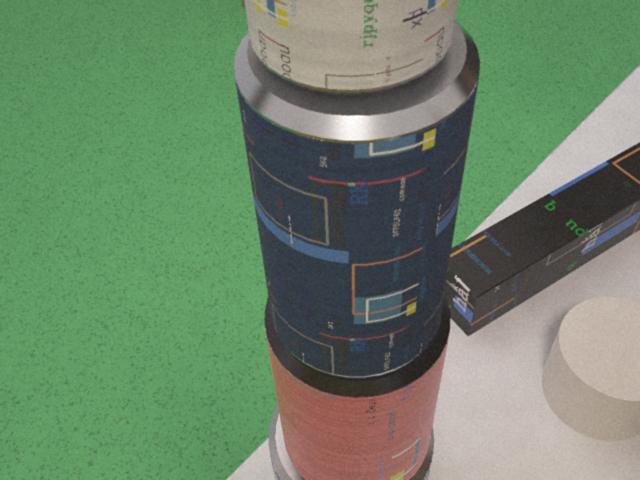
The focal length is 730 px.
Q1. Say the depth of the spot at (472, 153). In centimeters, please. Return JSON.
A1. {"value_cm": 159.0}

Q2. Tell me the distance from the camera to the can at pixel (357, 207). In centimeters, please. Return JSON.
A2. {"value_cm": 19.3}

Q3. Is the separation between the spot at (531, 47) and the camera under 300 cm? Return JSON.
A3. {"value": true}

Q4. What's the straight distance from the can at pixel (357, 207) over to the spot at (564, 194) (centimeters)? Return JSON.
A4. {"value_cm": 30.7}

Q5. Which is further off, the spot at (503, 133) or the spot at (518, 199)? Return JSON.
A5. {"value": "spot at (503, 133)"}

